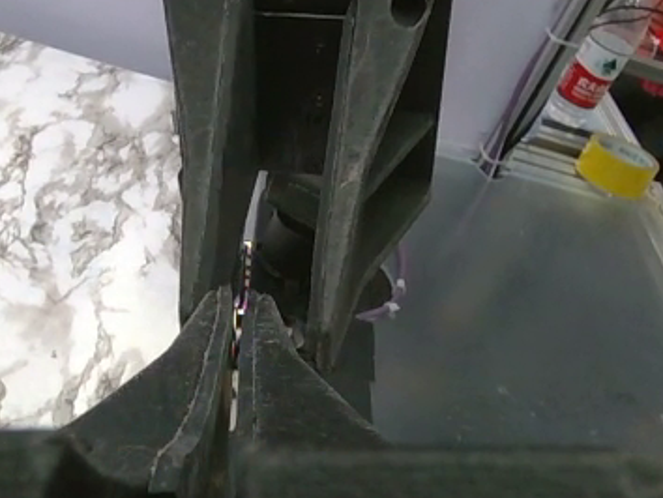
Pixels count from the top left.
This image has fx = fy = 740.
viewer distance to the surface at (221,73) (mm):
165
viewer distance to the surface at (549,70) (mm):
867
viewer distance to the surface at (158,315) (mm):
593
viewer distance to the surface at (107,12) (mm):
818
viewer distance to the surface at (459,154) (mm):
939
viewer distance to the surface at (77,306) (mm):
570
